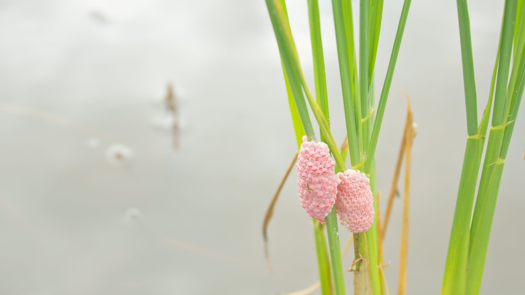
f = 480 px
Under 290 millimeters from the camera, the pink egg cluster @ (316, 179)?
Yes

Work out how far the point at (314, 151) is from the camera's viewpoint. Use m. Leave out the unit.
0.198

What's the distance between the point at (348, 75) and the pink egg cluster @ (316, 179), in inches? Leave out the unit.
1.9

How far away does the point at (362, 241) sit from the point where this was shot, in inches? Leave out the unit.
8.9

